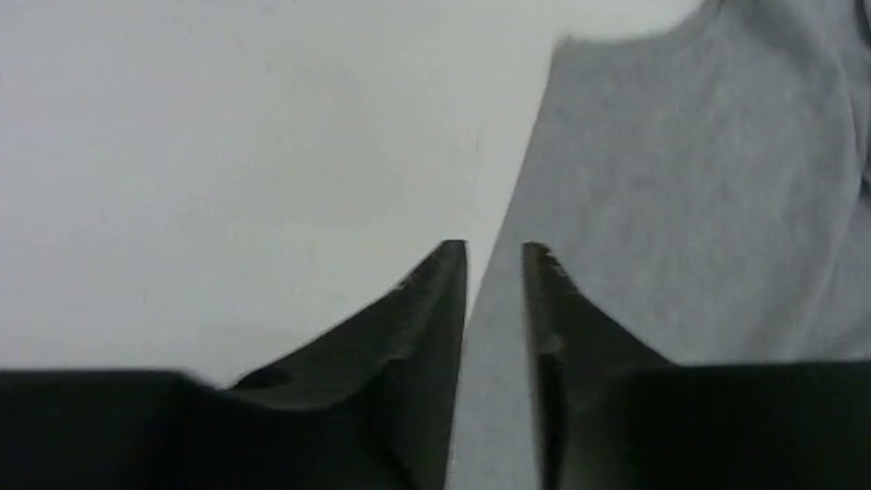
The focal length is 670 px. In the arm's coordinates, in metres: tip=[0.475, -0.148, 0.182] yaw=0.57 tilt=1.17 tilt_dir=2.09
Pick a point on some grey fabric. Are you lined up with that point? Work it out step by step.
Grey fabric: pixel (805, 174)
Spot straight below the gripper: (457, 322)
Gap right in the picture ≈ 0.178 m
Gap up in the picture ≈ 0.076 m
Picture right, in the arm's axes = (cos(yaw), sin(yaw)) = (cos(0.57), sin(0.57)) = (0.842, 0.540)
Picture up, in the arm's axes = (-sin(yaw), cos(yaw)) = (-0.540, 0.842)
Move = gap right * picture right + gap up * picture up = 0.178 * (0.842, 0.540) + 0.076 * (-0.540, 0.842) = (0.109, 0.160) m
New position = tip + move = (0.475, -0.148) + (0.109, 0.160) = (0.584, 0.012) m
Distance to move = sqrt(0.109^2 + 0.160^2) = 0.194 m
Lined up (within 0.02 m)? 0.194 >= 0.02, so no
